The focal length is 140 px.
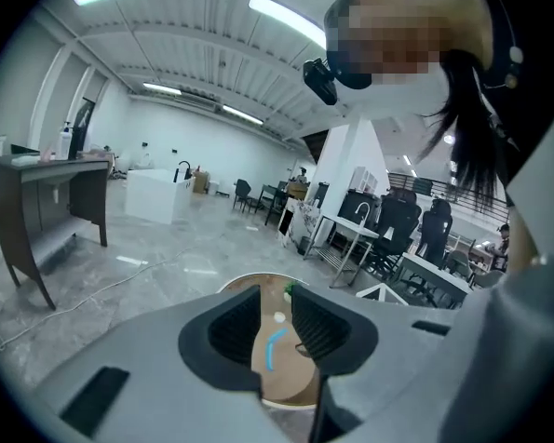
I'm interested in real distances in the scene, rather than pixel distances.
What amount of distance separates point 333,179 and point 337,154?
3.910 feet

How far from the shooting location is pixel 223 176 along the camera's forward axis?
4251mm

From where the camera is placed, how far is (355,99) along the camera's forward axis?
172.8 centimetres

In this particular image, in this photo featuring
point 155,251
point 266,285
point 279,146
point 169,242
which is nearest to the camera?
point 266,285

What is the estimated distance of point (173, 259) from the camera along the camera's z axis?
104.4cm

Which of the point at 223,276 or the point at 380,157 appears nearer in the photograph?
the point at 223,276

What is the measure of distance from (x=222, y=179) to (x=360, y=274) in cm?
442.8

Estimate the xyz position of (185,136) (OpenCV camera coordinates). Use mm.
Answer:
(-2767, -2585, 3378)

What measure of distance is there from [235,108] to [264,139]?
1.578 metres

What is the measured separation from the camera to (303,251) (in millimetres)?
2201

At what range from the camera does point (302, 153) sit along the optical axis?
484.3cm

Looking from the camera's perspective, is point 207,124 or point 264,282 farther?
point 207,124

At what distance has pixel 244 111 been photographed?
10.138ft

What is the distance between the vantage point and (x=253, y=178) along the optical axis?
4604mm

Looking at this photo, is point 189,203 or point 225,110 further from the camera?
point 225,110

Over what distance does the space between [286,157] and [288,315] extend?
16.632 feet

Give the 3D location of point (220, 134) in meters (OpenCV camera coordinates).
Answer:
(-1.766, -2.719, 3.744)

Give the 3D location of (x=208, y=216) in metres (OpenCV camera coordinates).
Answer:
(-1.206, -0.086, 2.296)

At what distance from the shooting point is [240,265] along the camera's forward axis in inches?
54.29

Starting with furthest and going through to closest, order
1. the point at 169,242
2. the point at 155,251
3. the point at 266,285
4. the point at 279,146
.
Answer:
the point at 279,146 > the point at 169,242 > the point at 155,251 > the point at 266,285

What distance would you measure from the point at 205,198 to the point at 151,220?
2.066 meters

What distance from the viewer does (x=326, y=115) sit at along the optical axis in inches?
99.20

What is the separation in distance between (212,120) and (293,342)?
511.8cm
